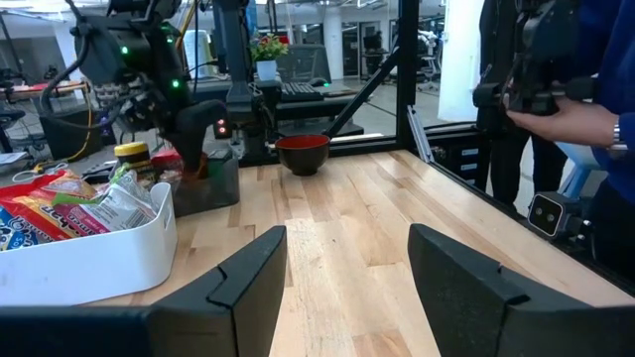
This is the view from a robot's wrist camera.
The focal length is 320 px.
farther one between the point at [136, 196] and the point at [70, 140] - The point at [70, 140].
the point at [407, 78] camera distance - 74cm.
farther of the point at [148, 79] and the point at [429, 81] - The point at [429, 81].
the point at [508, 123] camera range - 83cm.
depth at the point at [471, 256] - 8cm.
